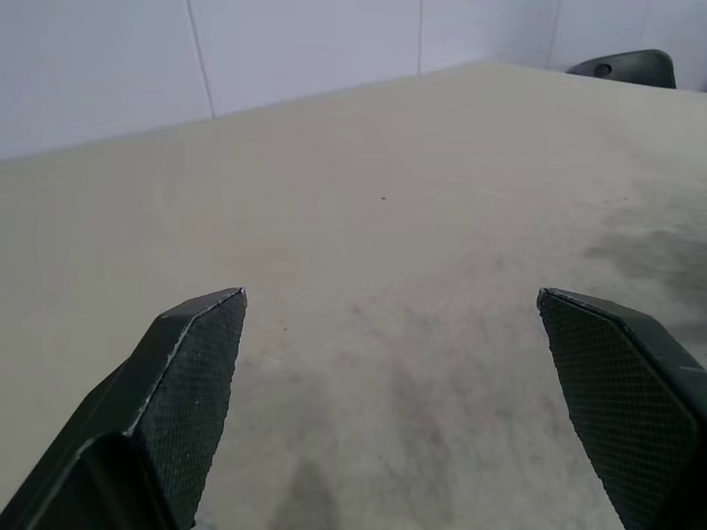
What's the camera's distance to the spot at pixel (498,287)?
The spot at pixel (498,287) sits about 25.5 centimetres away.
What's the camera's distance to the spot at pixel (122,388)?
The spot at pixel (122,388) sits about 6.2 centimetres away.
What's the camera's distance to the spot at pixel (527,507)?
The spot at pixel (527,507) sits about 15.2 centimetres away.
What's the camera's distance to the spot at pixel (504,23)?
The spot at pixel (504,23) sits about 80.4 centimetres away.
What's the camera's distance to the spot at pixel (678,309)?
The spot at pixel (678,309) sits about 23.2 centimetres away.
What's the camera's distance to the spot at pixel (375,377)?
The spot at pixel (375,377) sits about 20.4 centimetres away.
